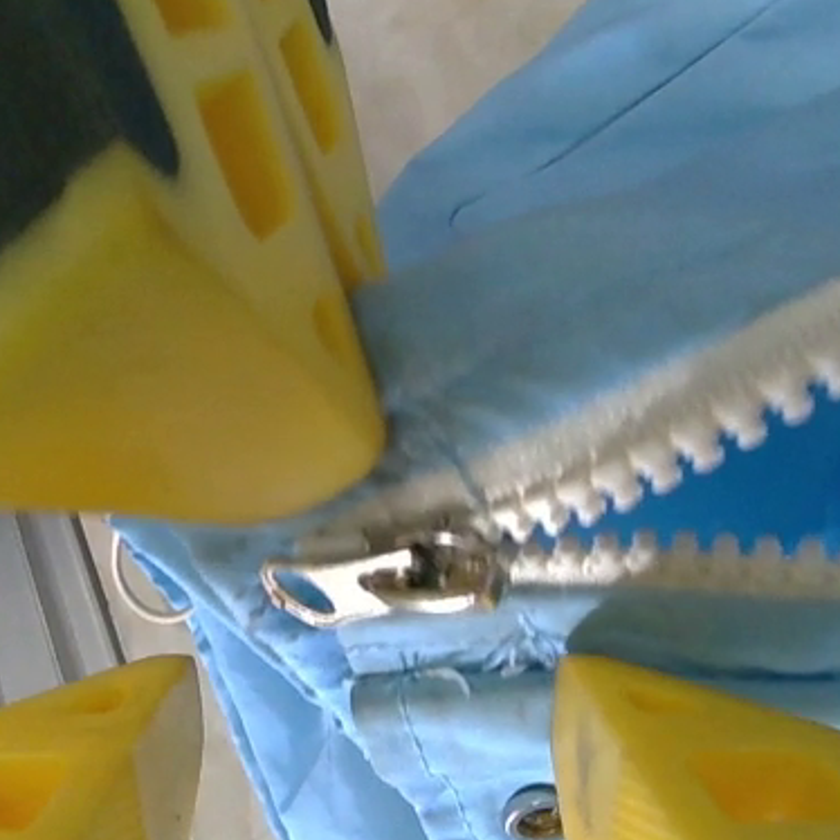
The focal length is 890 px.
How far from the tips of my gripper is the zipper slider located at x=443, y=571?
1.9 cm
